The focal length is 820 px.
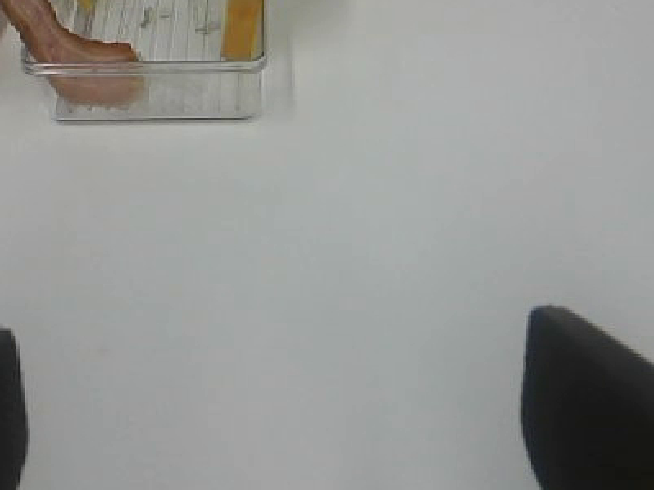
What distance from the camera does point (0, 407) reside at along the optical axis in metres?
0.11

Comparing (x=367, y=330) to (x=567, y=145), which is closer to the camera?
(x=367, y=330)

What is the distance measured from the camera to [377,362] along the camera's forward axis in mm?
385

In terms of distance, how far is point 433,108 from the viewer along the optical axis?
0.48 m

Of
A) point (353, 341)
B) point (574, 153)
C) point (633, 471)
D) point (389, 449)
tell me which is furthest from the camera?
point (574, 153)

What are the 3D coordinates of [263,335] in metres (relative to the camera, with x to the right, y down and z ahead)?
(-0.030, 0.042, 0.390)

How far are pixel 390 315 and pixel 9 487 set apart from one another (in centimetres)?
29.6

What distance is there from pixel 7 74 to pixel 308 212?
0.21 metres

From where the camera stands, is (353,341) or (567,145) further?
(567,145)

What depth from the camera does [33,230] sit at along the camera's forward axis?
1.372 feet

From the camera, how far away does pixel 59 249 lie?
41.2 cm

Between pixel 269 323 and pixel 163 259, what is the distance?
0.214 ft

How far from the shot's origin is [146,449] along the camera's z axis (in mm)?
357

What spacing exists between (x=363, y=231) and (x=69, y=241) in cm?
15.1

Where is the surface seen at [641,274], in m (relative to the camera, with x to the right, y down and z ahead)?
(0.153, 0.013, 0.420)

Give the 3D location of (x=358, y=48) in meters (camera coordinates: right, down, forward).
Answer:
(0.020, -0.123, 0.506)

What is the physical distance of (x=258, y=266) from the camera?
1.350 ft

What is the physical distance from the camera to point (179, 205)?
431 mm

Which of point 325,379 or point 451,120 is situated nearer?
point 325,379

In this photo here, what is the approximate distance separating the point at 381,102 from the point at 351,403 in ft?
0.62

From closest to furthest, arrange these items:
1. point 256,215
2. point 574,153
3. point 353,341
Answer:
1. point 353,341
2. point 256,215
3. point 574,153

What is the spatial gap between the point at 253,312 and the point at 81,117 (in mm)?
162

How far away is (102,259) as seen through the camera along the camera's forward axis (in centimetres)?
41.0
